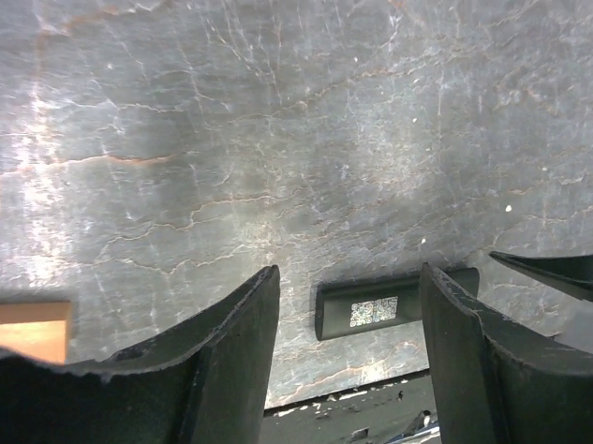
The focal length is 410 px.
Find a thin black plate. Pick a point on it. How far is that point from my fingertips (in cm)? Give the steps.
Where the fingertips would meet: at (349, 278), depth ≈ 14.9 cm
Thin black plate: at (336, 297), depth ≈ 28.8 cm
Ahead = object depth - fingertip depth = 28.8 - 14.9 = 13.9 cm
Right of the fingertips ≈ -1.1 cm
Down from the fingertips ≈ 3.2 cm
Total distance = √(ahead² + right² + down²) = √(13.9² + (-1.1)² + 3.2²) = 14.3 cm
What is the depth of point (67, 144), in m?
0.202
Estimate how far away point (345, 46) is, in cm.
25.9
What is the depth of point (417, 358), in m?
0.361
